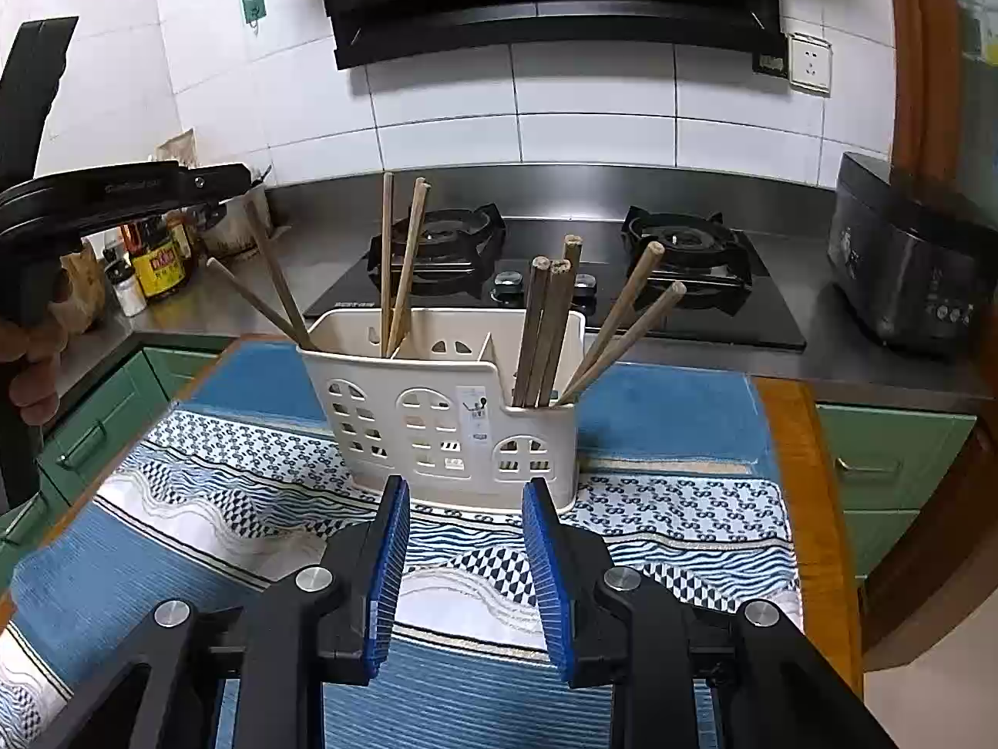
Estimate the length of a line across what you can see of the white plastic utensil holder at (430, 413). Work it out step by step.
True size ≈ 15.4 cm
Opposite edges: (438, 308), (438, 504)
Apparent size = 504 − 308 = 196 px
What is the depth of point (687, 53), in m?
0.69
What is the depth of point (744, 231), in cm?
83.3
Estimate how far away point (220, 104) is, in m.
1.03
